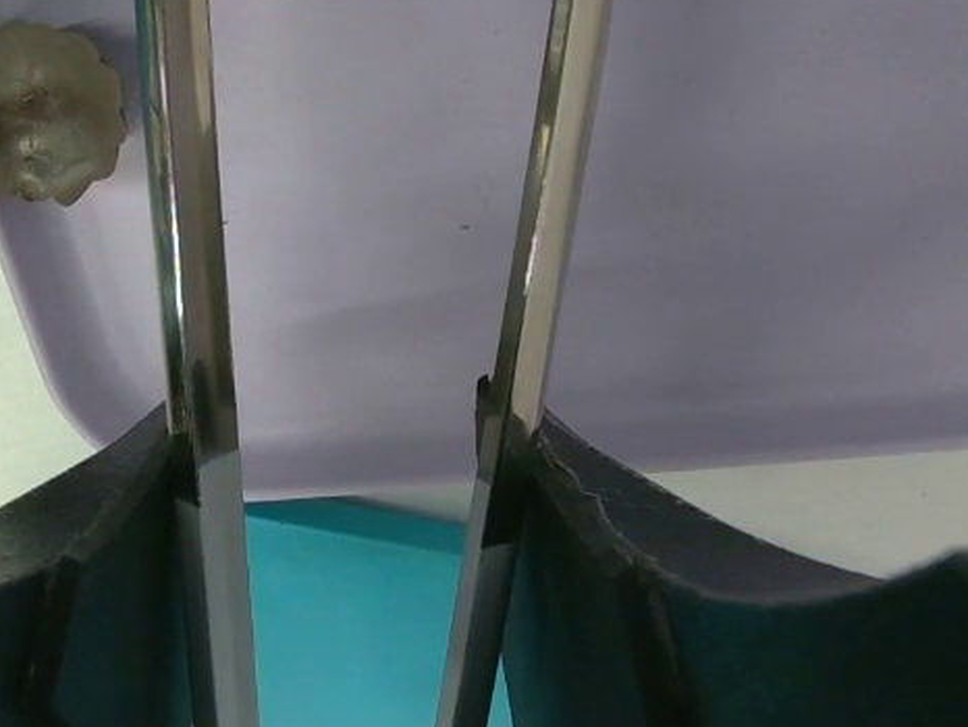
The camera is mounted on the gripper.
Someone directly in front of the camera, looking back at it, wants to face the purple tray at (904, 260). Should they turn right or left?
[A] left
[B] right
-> [A]
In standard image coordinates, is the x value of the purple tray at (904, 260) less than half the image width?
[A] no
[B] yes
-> [A]
